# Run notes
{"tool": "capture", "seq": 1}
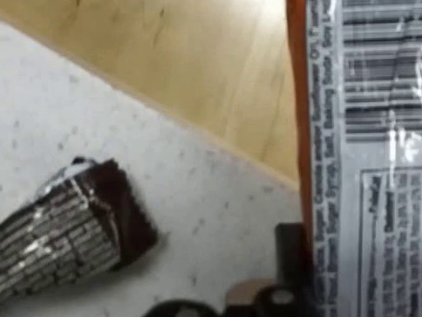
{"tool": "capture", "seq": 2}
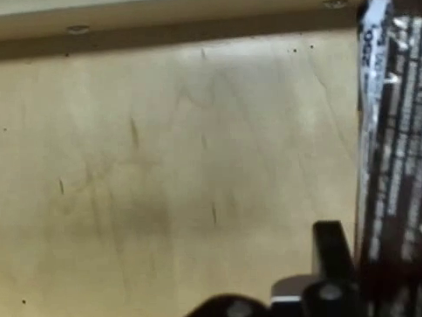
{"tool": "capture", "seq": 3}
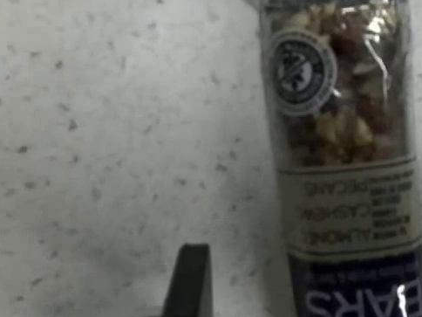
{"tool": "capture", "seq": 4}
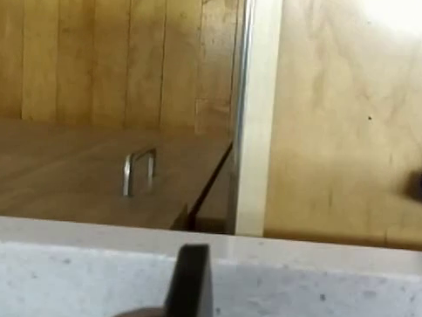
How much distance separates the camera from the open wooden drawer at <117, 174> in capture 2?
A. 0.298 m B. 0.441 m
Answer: A.
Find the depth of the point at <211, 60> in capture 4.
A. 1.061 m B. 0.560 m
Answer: A.
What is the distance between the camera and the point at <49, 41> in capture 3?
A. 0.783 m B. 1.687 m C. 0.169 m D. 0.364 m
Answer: C.
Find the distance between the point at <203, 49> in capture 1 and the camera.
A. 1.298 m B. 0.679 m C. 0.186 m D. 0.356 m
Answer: D.
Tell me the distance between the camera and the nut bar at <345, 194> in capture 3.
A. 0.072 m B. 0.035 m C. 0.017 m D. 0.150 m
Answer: D.
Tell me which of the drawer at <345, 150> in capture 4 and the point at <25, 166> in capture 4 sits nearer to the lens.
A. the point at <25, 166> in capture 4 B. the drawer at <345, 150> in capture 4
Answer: B.
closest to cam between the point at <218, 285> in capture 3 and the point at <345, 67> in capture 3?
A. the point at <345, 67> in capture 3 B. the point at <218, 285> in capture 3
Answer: A.
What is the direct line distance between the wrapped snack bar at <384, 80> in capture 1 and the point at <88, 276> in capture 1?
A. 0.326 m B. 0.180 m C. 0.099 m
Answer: C.
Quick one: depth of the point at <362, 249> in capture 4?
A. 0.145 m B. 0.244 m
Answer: B.
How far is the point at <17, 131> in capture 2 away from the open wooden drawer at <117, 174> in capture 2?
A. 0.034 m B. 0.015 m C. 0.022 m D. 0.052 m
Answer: D.
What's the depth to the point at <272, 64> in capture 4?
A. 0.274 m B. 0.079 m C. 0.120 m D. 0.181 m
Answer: A.
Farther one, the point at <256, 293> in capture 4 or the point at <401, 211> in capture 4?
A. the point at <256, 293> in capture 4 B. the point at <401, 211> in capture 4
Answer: B.
